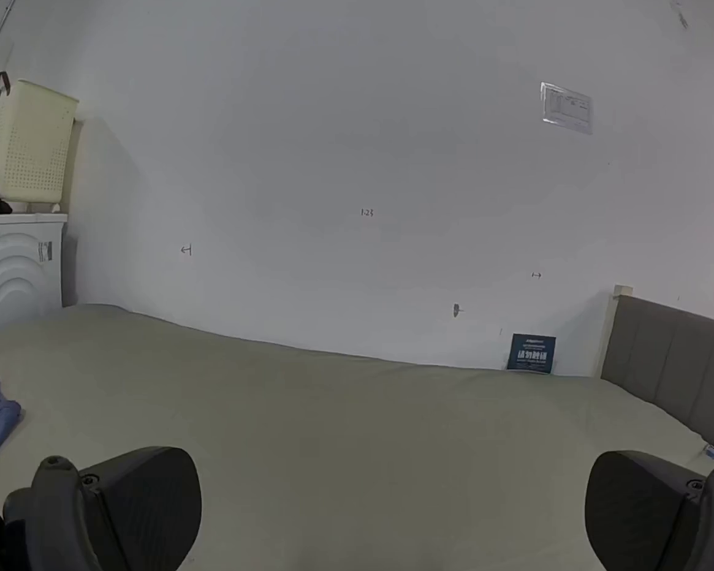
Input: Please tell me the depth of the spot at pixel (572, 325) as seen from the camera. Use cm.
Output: roughly 108.7 cm
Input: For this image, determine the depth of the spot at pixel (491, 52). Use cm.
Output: roughly 100.0 cm
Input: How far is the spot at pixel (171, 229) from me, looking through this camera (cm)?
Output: roughly 117.4 cm
